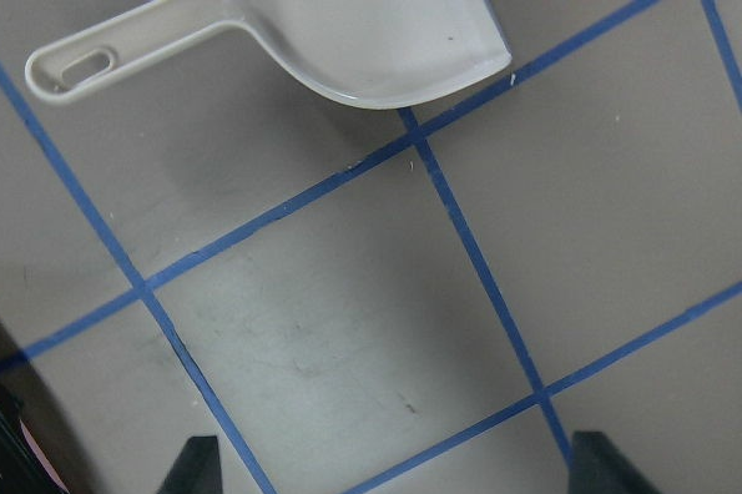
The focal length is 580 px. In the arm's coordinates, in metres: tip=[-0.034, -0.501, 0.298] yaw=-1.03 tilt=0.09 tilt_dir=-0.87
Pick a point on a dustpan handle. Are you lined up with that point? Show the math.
Dustpan handle: pixel (86, 61)
Where the gripper would land: (342, 274)
Offset right in the picture ≈ -0.178 m
Offset up in the picture ≈ 0.157 m
Picture right, in the arm's axes = (cos(yaw), sin(yaw)) = (cos(-1.03), sin(-1.03)) = (0.515, -0.857)
Picture up, in the arm's axes = (-sin(yaw), cos(yaw)) = (0.857, 0.515)
Move = offset right × picture right + offset up × picture up = -0.178 × (0.515, -0.857) + 0.157 × (0.857, 0.515) = (0.043, 0.233) m
Goal = tip + move = (-0.034, -0.501) + (0.043, 0.233) = (0.009, -0.268) m
Length of the move = √(0.043² + 0.233²) = 0.237 m
Lined up (within 0.02 m)? 0.237 ≥ 0.02, so no
